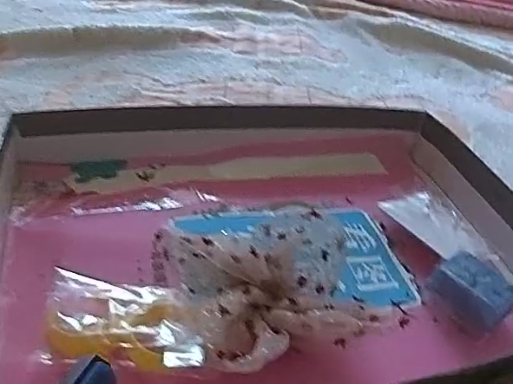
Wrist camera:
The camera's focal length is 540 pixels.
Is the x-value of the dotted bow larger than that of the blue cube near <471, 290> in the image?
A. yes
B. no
B. no
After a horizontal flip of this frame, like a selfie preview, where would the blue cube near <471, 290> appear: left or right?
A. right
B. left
B. left
